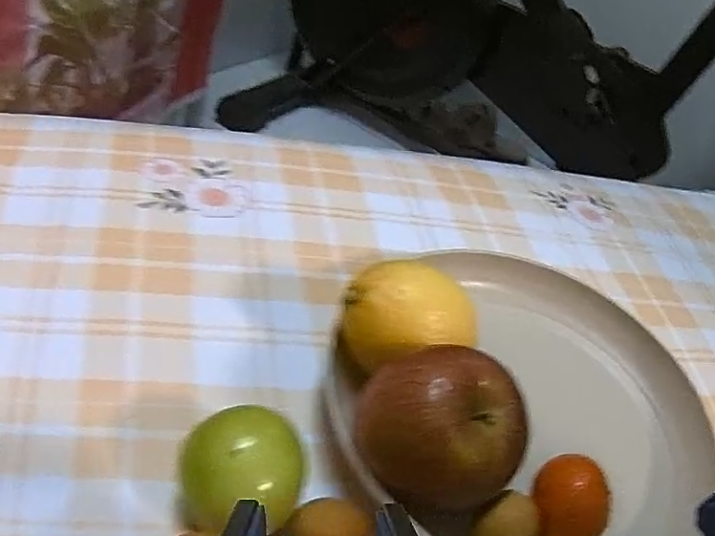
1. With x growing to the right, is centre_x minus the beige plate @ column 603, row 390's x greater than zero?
no
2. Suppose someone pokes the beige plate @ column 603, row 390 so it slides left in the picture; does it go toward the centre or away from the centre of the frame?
toward the centre
